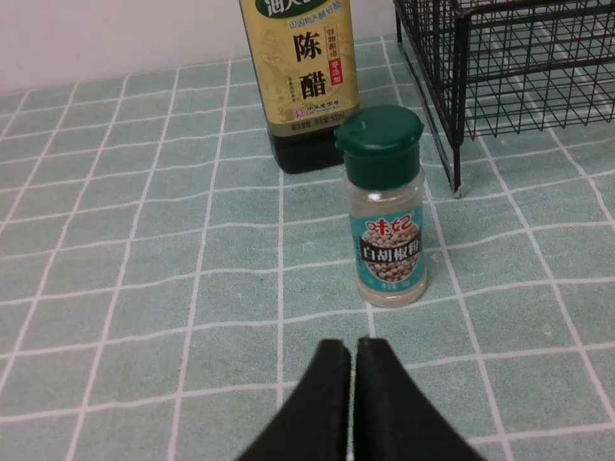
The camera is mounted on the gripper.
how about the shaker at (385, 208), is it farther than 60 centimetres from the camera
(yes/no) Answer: no
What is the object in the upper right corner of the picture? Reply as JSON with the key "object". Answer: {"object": "black wire mesh object"}
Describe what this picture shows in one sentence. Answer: A small clear shaker with a dark green cap stands on a tiled surface, with a yellow-labelled container and a black wire mesh object behind it and a dark gripper at the bottom edge.
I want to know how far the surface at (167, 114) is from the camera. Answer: 49 centimetres
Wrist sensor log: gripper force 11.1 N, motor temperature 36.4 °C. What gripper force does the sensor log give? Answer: The gripper force is 11.1 N.
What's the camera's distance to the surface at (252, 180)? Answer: 41 centimetres
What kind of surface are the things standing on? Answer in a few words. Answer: Pale green tiles with light grout
